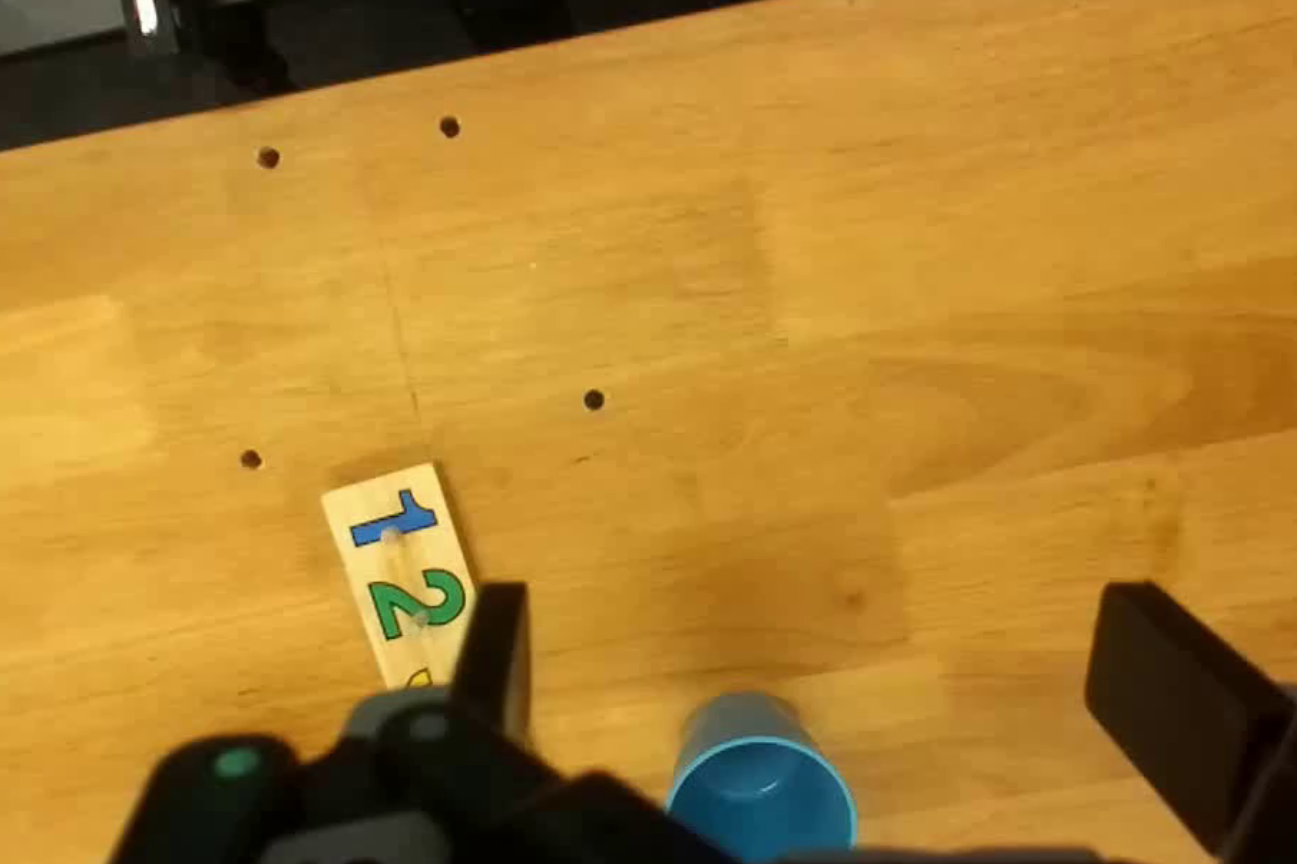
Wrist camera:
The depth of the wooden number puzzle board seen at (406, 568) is 47.4 cm.
